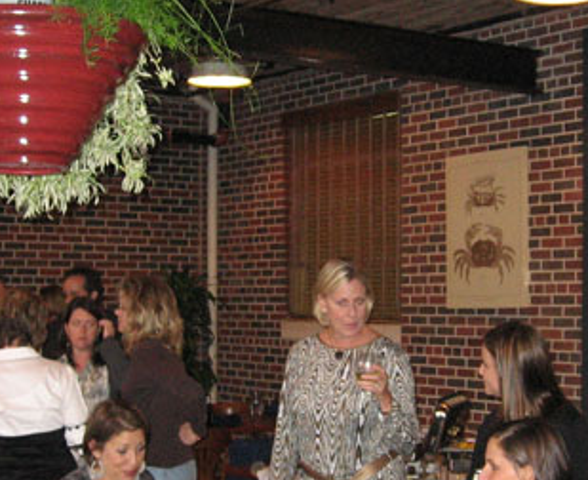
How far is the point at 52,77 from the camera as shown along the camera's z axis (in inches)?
79.6

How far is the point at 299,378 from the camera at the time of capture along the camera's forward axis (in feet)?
14.9

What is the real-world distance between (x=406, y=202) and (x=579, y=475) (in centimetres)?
578

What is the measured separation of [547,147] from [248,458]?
2.95m

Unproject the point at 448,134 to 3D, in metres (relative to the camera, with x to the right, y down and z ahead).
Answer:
(1.11, -0.76, 9.15)

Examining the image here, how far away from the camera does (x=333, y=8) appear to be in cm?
838

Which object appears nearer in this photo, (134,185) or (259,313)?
(134,185)

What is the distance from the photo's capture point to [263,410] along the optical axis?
966cm

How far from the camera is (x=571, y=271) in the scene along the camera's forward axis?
316 inches

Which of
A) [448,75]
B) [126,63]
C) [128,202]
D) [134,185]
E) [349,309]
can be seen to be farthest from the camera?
[128,202]

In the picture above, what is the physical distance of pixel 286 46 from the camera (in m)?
7.44

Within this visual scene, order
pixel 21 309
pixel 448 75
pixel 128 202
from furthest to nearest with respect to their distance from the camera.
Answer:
pixel 128 202
pixel 448 75
pixel 21 309

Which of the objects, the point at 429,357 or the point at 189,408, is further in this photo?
the point at 429,357

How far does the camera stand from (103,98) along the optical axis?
2.13m

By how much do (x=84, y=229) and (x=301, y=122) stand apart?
7.46ft

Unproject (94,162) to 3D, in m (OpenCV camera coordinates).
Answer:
(-0.37, -0.14, 2.42)

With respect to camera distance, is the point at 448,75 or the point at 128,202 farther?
the point at 128,202

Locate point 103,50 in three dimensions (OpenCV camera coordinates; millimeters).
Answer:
(-299, -297, 2049)

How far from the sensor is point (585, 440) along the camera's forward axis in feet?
12.8

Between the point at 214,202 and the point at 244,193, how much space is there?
0.41 meters

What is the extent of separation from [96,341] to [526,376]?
115 inches

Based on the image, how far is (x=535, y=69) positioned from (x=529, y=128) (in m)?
0.39

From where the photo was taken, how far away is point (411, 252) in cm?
947
